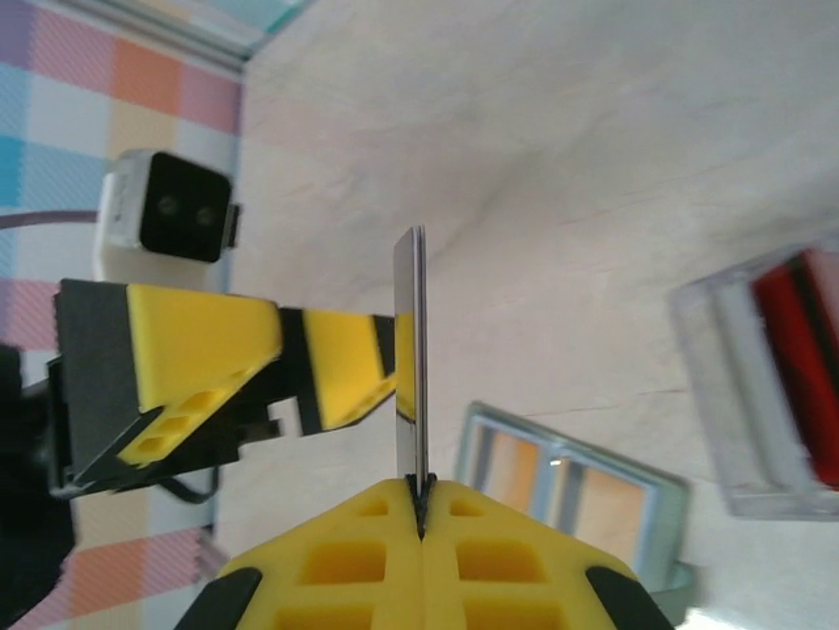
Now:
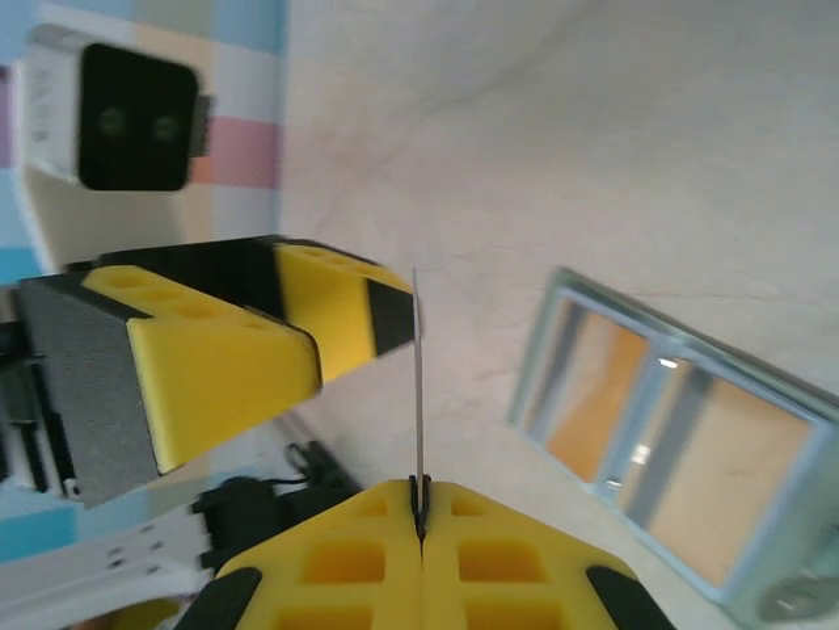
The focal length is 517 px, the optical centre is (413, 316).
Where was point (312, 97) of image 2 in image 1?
[259, 278]
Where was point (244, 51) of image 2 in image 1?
hidden
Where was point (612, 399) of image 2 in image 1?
[522, 497]
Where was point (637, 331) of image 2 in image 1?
[531, 442]
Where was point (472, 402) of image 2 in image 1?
hidden
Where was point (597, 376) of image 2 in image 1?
[509, 480]
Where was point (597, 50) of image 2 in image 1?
[478, 252]
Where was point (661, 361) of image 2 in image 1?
[550, 462]
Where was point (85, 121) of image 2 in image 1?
moved
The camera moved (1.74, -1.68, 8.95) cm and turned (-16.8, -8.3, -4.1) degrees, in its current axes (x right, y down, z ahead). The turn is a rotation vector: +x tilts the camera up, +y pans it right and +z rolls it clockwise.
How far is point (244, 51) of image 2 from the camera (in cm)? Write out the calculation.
Same point in image 1: hidden, so can't triangulate
Depth by eye ≈ 65.9 cm
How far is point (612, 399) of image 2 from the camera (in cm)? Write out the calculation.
Same point in image 1: (522, 497)
Lens distortion: small
Without the rotation = (522, 497) rotated by (16.8, 8.3, 4.1) degrees = (587, 352)
Shift in y = 352 - 399 = -47 px
Pixels from centre = 352 - 316 = 36 px
Depth = (focal length × move down - pixels from centre × move ahead) / shift = (517 × (-1.68) - 36 × 8.95) / (-47) = (-868.56 - 322.2) / (-47) = -1190.76 / (-47) = 25.3 cm
